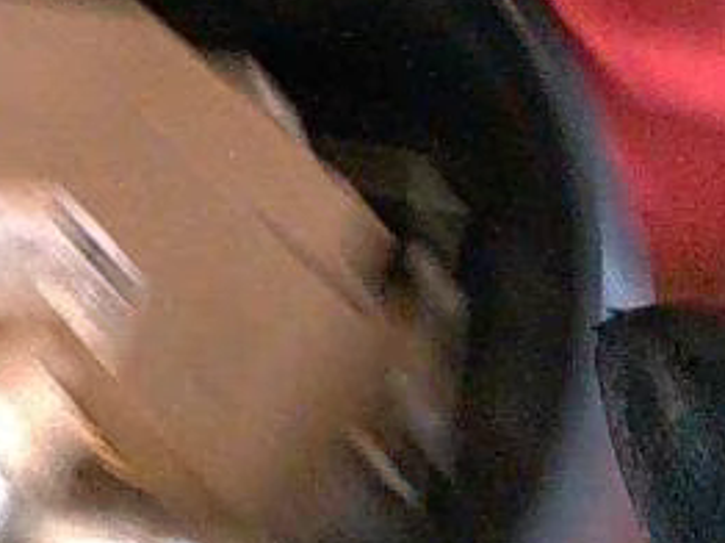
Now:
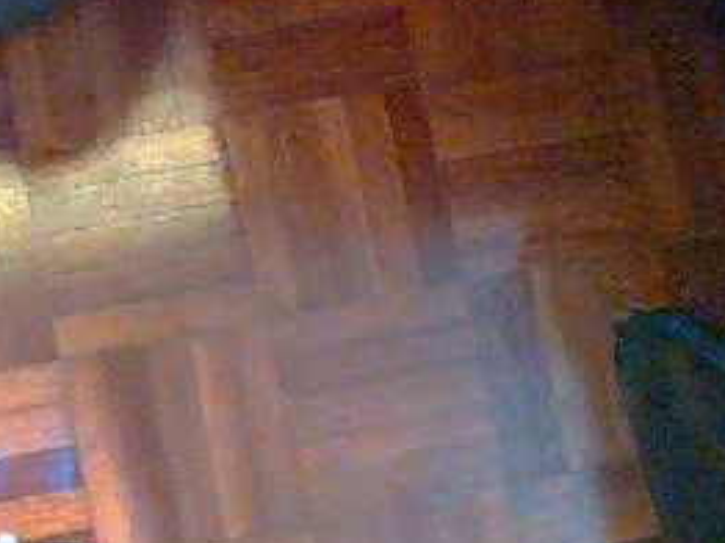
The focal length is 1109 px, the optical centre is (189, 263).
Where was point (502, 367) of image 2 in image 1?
out of view
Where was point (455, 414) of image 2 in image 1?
out of view
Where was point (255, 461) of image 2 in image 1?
out of view
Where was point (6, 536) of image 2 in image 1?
out of view
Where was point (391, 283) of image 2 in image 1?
out of view
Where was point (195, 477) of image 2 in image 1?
out of view
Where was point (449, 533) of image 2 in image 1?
out of view
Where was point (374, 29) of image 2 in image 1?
out of view
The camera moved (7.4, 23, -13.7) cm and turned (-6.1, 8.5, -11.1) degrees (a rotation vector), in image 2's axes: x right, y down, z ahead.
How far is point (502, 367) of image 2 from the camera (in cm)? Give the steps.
Same point in image 1: out of view, so can't triangulate
Estimated depth ≈ 66.5 cm
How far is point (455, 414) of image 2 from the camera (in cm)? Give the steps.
Same point in image 1: out of view, so can't triangulate
Estimated depth ≈ 66.2 cm
